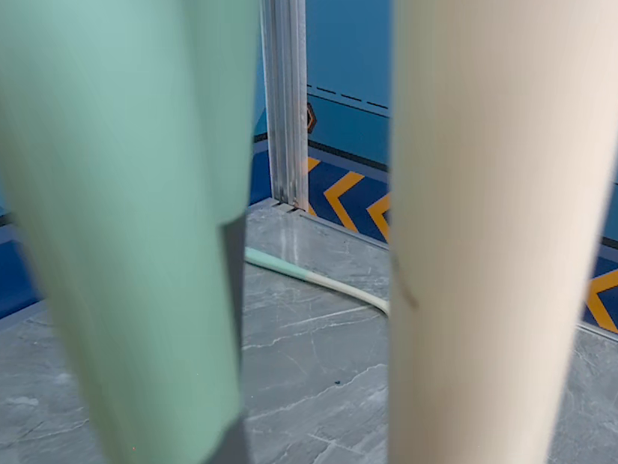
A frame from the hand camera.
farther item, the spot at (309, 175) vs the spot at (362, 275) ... The spot at (309, 175)
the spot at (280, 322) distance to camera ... 22 inches
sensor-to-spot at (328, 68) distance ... 30 inches
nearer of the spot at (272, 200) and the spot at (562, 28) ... The spot at (562, 28)
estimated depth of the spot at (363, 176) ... 30 inches
